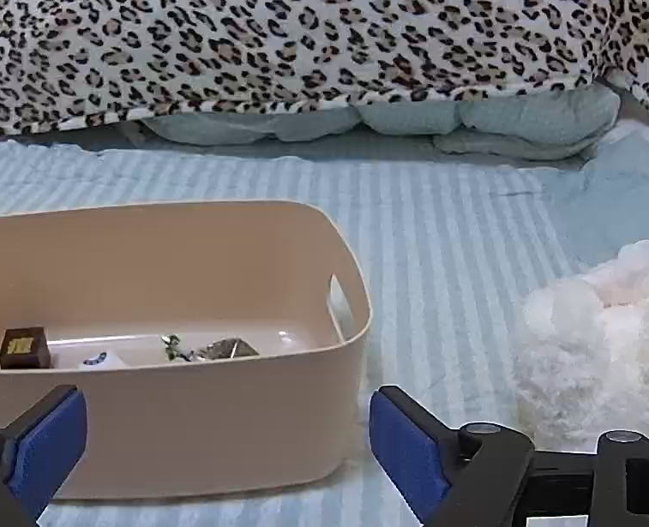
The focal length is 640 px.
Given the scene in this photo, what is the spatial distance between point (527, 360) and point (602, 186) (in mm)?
483

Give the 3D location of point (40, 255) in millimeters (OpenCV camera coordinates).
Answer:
(-219, -6, 464)

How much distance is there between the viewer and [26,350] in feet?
1.43

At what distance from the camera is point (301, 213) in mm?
476

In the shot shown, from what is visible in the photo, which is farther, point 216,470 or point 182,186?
point 182,186

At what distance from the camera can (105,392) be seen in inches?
11.90

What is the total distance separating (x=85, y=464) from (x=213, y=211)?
0.22 meters

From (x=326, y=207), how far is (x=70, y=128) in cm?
37.9

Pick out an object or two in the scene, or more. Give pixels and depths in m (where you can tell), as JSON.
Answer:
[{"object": "dark foil packet", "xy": [229, 348]}, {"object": "beige plastic bin", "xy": [206, 436], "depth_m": 0.334}, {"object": "white fluffy plush toy", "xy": [619, 355], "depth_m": 0.368}, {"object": "small dark box", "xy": [22, 345], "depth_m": 0.439}]

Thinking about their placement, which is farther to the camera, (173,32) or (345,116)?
(345,116)

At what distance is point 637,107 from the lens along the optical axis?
34.04 inches

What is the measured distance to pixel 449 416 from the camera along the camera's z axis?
0.44m

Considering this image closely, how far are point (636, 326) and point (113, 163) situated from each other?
634 mm

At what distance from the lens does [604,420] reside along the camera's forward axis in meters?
0.35

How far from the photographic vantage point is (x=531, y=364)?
37.2cm

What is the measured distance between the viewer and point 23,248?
1.504ft

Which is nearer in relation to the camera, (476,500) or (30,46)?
(476,500)

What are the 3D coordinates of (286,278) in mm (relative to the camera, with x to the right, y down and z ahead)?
(-29, 12, 502)
